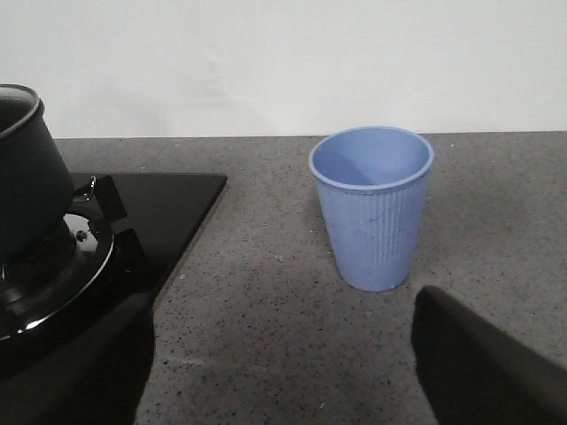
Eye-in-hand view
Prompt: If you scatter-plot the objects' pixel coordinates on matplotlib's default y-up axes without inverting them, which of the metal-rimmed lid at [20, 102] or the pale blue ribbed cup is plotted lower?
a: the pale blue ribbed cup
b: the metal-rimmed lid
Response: b: the metal-rimmed lid

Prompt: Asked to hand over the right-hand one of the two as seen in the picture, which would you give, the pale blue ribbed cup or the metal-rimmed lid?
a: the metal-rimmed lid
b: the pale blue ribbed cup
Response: b: the pale blue ribbed cup

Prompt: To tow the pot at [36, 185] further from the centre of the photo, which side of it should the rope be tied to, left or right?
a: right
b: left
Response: b: left

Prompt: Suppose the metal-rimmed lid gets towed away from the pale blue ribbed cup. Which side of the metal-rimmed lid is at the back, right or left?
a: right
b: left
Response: a: right

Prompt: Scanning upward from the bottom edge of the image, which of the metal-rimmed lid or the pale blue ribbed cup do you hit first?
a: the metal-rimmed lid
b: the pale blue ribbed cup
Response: b: the pale blue ribbed cup

